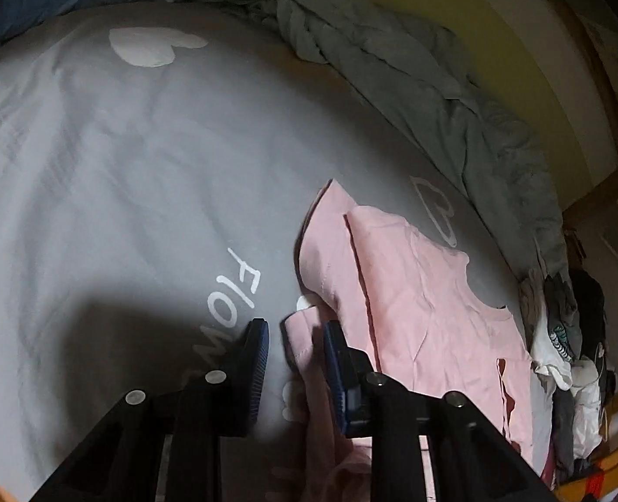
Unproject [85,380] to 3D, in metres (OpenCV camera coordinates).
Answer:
(-0.078, 0.045, 0.061)

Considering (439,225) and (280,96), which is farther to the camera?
(439,225)

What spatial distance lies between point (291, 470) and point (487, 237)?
57.8 cm

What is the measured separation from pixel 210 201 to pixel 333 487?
14.6 cm

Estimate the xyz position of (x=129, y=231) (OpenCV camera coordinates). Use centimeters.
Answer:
(-7.7, -0.9, 9.7)

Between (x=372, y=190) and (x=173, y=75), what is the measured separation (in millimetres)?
208

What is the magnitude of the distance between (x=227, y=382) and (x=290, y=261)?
8.1cm

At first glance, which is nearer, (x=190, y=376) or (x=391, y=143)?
(x=190, y=376)

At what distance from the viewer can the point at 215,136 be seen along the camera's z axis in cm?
15.6

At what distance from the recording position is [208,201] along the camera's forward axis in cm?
13.0

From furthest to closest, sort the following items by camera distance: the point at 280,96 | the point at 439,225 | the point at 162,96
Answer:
the point at 439,225 → the point at 280,96 → the point at 162,96

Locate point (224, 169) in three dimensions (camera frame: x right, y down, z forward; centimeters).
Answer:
(-4.9, -4.8, 14.7)

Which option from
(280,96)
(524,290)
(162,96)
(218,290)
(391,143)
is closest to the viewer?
(218,290)

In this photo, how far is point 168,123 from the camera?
138 mm

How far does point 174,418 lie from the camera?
0.060 m

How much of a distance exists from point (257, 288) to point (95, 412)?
9.1 cm

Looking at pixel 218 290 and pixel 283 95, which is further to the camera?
pixel 283 95

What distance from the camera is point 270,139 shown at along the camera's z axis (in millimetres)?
189

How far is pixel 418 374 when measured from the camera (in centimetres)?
15.3

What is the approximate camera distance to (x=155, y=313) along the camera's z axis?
8.9cm

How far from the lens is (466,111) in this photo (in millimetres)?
471

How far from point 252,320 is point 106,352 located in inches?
2.45

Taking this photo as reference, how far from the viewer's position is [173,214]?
0.114 m
